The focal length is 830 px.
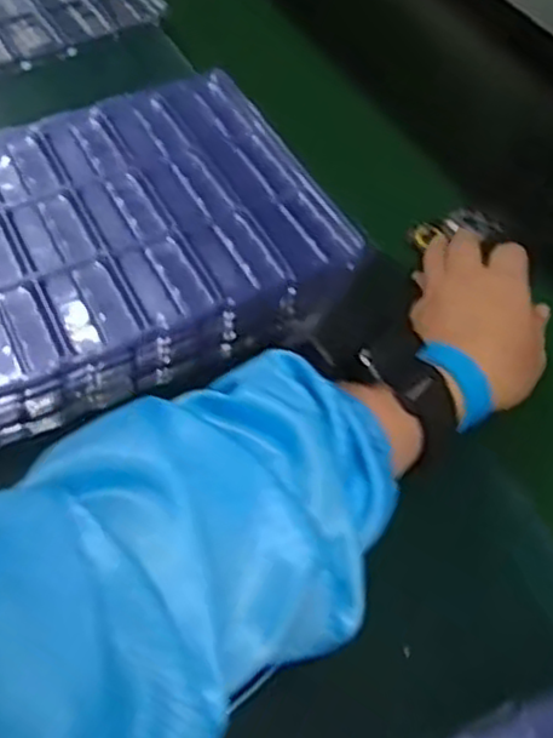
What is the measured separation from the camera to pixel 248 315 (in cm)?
48.3

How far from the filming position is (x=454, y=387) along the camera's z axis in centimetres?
40.4

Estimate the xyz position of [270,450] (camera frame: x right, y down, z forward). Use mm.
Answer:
(-3, 30, 327)

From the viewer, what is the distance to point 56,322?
461 mm

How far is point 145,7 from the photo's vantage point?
71.5 cm

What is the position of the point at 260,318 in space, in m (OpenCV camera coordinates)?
(-0.010, -0.031, 0.487)

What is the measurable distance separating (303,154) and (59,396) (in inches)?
13.35

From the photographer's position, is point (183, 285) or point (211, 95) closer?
point (183, 285)

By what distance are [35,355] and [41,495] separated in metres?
0.182

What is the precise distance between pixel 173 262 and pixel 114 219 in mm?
52

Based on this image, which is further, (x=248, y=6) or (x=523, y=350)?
(x=248, y=6)

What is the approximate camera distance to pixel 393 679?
1.375 feet

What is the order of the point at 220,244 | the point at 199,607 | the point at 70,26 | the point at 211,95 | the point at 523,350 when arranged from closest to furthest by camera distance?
1. the point at 199,607
2. the point at 523,350
3. the point at 220,244
4. the point at 211,95
5. the point at 70,26

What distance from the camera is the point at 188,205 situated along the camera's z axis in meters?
0.522

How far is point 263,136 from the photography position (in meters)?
0.573

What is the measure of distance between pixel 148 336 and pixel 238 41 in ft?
1.274

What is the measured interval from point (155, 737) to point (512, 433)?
1.590ft

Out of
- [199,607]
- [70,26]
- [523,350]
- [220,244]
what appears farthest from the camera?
[70,26]

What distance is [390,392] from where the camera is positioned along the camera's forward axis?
384 mm

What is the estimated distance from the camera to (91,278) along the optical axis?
1.572ft

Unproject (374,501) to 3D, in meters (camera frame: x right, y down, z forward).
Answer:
(0.039, 0.052, 0.352)

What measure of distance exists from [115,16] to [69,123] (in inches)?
8.20

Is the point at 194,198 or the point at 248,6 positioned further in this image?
the point at 248,6
